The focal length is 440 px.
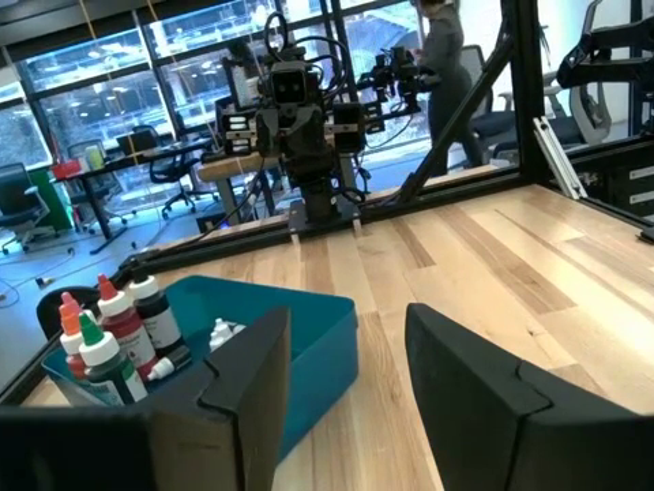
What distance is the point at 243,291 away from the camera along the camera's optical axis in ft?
1.541

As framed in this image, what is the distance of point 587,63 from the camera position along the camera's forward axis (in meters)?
0.814

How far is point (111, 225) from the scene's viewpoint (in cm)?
440.5

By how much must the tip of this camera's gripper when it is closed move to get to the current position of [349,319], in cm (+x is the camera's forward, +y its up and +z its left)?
(25.2, -4.1, -1.2)

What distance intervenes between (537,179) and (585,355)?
0.465m

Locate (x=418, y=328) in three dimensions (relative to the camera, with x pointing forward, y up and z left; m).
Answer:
(0.094, -0.017, -0.019)

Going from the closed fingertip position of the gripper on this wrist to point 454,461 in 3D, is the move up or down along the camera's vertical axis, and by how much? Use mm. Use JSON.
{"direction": "down", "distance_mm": 19}

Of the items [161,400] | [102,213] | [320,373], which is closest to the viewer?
[161,400]

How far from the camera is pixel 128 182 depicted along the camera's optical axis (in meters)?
4.237

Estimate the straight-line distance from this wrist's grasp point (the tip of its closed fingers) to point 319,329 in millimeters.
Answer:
311

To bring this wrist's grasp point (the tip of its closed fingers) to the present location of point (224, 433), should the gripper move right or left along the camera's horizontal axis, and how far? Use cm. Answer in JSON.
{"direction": "left", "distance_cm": 1.9}

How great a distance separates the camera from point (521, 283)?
472mm

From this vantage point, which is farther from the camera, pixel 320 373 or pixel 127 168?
pixel 127 168

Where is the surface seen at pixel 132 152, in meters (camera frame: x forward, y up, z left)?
(4.017, 0.864, 1.801)

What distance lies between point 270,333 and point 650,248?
1.731ft

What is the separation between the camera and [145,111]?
4.326 m

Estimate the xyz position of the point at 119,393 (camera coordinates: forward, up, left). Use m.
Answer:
(0.346, -0.119, 0.167)

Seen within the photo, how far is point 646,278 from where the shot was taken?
42.8 cm

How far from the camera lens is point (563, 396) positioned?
0.063 m

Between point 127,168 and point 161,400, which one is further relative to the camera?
point 127,168

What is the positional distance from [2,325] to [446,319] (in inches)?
147.64

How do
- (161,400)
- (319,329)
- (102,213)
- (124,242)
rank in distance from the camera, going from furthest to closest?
(102,213) → (124,242) → (319,329) → (161,400)

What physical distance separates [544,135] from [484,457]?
734 mm

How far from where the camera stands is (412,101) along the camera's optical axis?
6.689ft

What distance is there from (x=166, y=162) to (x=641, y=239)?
4.233 metres

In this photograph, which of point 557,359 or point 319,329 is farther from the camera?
point 319,329

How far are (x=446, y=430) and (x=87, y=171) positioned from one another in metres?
4.519
